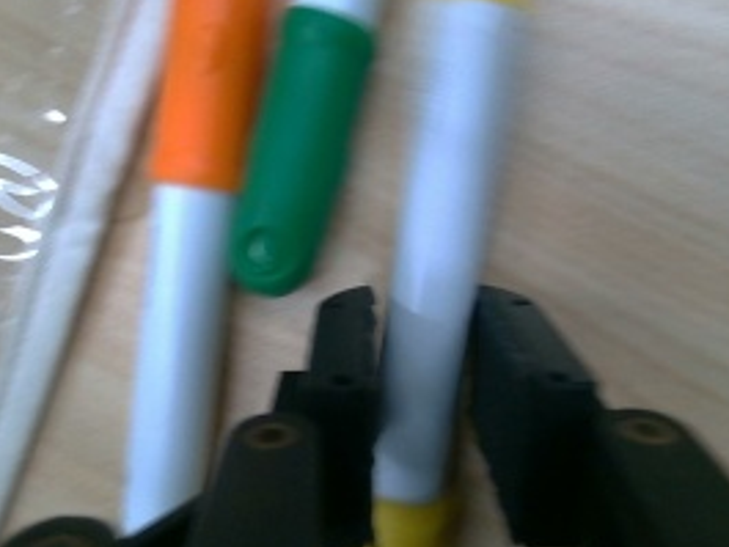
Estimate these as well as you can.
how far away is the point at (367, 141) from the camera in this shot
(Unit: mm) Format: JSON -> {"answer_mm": 114}
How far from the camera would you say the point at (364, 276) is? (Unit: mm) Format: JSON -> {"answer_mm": 116}
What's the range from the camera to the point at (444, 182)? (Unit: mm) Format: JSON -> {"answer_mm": 100}
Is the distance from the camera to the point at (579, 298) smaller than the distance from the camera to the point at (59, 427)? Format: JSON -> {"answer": true}
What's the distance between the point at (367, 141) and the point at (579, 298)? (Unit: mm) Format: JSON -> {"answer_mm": 49}
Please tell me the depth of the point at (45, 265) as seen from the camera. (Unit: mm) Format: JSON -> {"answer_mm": 119}
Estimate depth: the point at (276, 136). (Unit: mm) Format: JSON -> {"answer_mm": 102}
